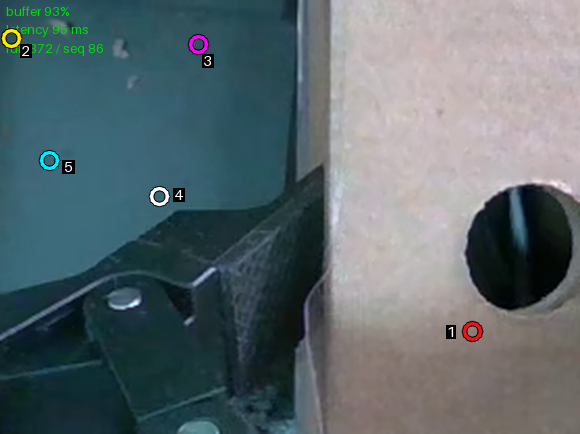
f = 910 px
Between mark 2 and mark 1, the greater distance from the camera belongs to mark 2.
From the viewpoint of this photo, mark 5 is 516 millimeters away.
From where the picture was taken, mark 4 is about 522 millimeters away.
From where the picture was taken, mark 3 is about 508 millimeters away.
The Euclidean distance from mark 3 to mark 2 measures 97 millimeters.
